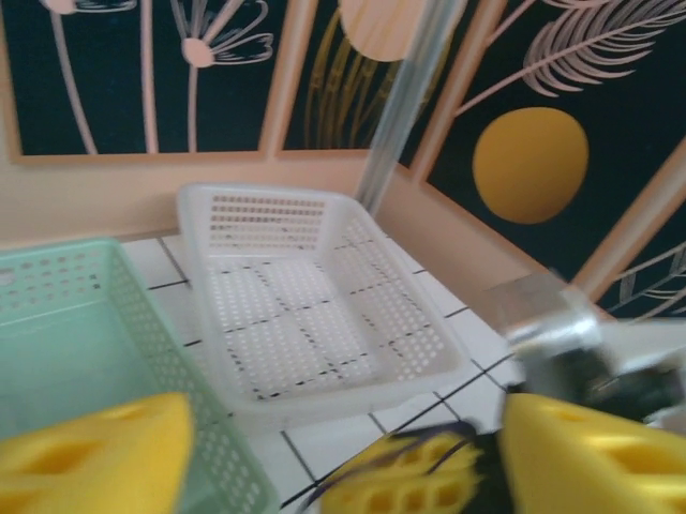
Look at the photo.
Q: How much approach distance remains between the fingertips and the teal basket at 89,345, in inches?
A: 11.0 in
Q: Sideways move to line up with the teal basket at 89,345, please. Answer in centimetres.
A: left: 26.2 cm
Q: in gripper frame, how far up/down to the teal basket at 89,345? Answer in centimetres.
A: down: 20.0 cm
